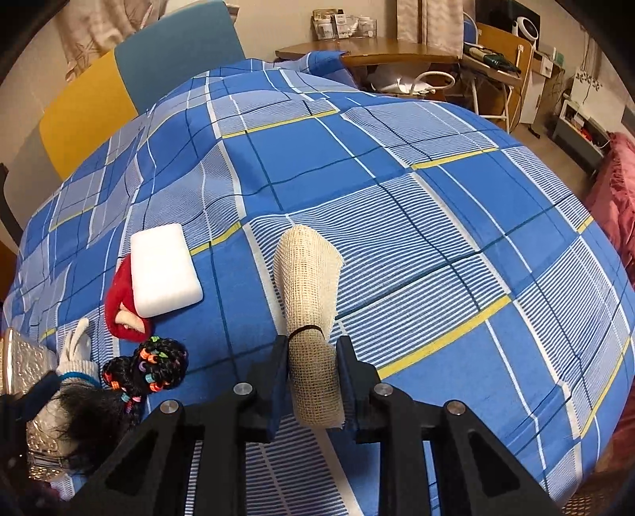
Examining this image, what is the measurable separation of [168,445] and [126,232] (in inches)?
12.41

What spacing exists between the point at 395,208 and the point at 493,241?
0.098 metres

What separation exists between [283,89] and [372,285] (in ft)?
1.491

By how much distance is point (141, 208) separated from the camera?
279mm

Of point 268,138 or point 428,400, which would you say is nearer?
point 428,400

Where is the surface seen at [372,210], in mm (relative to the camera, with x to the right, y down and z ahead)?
(54, -59, 206)

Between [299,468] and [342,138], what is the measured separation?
0.327m

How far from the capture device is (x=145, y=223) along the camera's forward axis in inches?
10.17

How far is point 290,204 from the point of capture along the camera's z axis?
0.224 meters

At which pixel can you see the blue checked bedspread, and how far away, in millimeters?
[397,222], 197 millimeters

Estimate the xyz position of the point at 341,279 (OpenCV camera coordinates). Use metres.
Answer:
(0.022, 0.002, 0.179)

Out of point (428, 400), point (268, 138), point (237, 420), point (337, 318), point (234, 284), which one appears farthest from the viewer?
point (268, 138)

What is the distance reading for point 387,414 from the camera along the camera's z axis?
0.064 m

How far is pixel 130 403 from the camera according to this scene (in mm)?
137

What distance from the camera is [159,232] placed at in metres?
0.204

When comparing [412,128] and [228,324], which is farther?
[412,128]

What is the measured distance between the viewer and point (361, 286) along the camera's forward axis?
173 mm

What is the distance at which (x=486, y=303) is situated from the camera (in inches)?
5.85
